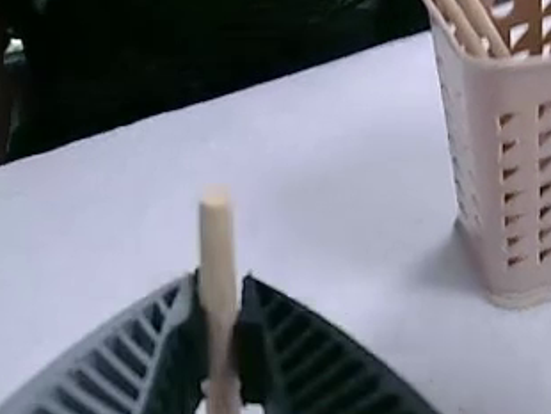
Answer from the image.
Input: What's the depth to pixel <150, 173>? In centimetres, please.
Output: 53.1 centimetres
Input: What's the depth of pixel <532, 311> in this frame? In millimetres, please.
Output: 383 millimetres
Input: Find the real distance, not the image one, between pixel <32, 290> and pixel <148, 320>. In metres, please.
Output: 0.385 metres
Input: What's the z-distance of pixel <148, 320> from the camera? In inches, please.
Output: 5.0 inches
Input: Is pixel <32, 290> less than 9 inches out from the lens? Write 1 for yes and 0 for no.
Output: 0
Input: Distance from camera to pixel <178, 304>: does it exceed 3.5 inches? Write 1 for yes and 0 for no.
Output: 1
